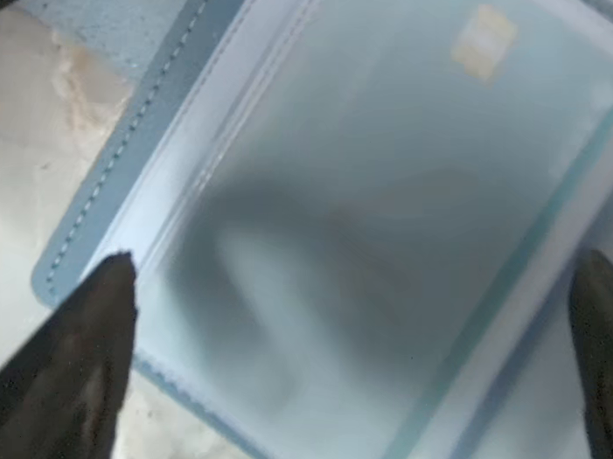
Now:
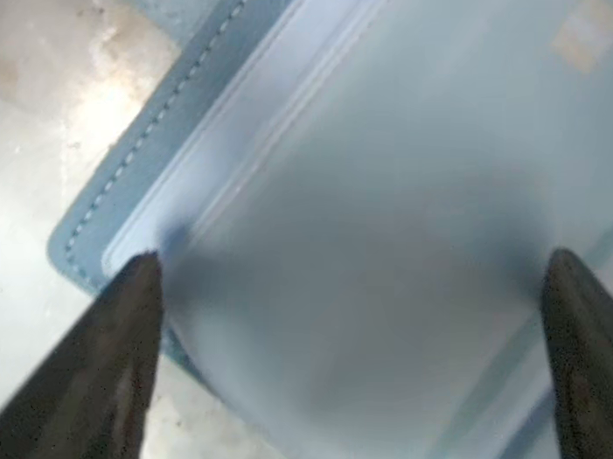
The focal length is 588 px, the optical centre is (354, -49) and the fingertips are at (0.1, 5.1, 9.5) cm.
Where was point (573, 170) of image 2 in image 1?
[488, 168]
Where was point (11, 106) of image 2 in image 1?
out of view
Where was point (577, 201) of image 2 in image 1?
[498, 197]
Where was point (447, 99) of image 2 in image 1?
[363, 112]
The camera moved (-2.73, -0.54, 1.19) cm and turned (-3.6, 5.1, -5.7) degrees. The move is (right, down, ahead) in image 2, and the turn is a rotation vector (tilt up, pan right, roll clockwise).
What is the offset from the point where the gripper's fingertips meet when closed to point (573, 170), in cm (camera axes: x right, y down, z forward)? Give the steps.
Same point in image 1: (488, 168)
Lens distortion: small
With the camera's turn undone = (488, 168) rotated by (3.6, -5.1, 5.7) degrees = (412, 133)
Parallax in x = 412 - 573 = -161 px
Pixels from centre = 412 - 354 = 58 px
Depth = (focal length * move right - pixels from centre * move ahead) / parallax = (588 * (-2.73) - 58 * 1.19) / (-161) = (-1605.24 - 69.02) / (-161) = -1674.26 / (-161) = 10.4 cm
Right of the camera ~ 3.9 cm
Down from the camera ~ 3.6 cm
From the fingertips = (right, down, depth) - fingertips = (3.9, 3.6, 10.4) - (0.1, 5.1, 9.5) = (3.8, -1.5, 0.9) cm
Between the fingers? maybe
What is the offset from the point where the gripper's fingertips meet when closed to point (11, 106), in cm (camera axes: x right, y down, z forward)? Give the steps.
Same point in image 1: out of view, so can't triangulate
Estimated depth ~ 10.1 cm
Right of the camera ~ -5.9 cm
Down from the camera ~ 2.5 cm
From the fingertips = (right, down, depth) - fingertips = (-5.9, 2.5, 10.1) - (0.1, 5.1, 9.5) = (-6.0, -2.6, 0.6) cm
Between the fingers? no
